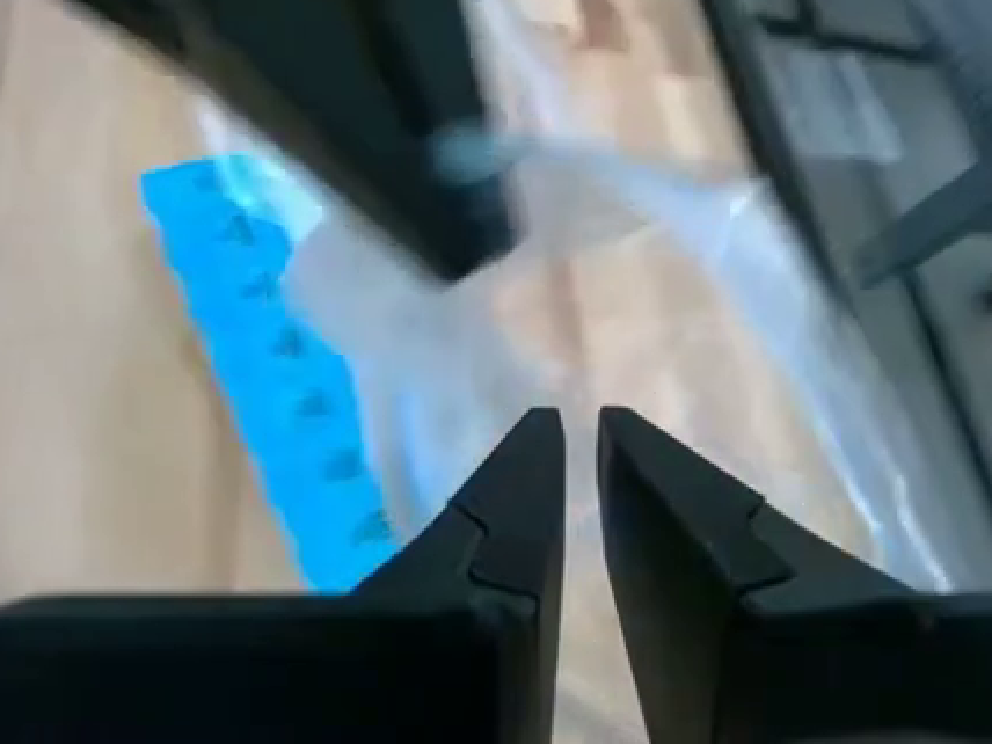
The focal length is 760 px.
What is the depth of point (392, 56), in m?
0.079
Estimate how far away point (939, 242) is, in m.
1.261
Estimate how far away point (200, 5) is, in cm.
7.1
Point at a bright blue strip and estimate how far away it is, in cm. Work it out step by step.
Location: (267, 362)
Endpoints: (226, 391), (326, 347)
Size in pixels = sqrt((326 - 226)**2 + (391 - 347)**2) = 109 px
Real size ~ 4.0 cm
Depth = focal length * real size / size in pixels = 760 * 4.0 / 109 = 27.9 cm
